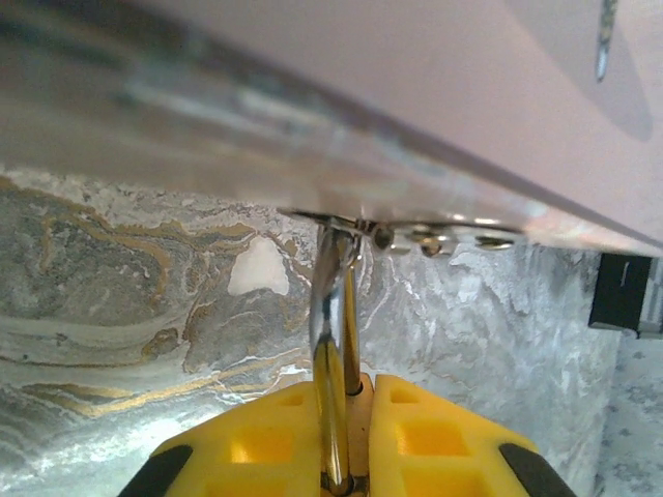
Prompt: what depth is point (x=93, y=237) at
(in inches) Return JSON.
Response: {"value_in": 3.5}

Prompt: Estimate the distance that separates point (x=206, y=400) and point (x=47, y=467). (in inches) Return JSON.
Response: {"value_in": 1.5}

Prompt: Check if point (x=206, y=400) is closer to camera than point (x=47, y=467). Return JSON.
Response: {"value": false}

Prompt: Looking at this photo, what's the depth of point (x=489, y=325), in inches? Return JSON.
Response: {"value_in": 9.4}

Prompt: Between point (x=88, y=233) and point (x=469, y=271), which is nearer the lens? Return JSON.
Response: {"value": "point (x=88, y=233)"}

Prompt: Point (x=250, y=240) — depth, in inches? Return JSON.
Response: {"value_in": 4.6}

